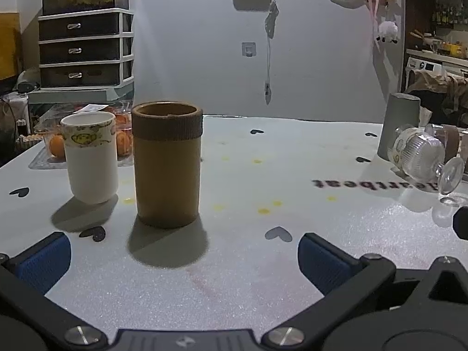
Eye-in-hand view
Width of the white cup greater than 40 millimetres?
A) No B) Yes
B
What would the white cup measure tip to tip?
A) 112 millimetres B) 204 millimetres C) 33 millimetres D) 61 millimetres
A
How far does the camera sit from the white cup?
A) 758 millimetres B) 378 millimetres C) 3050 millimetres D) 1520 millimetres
B
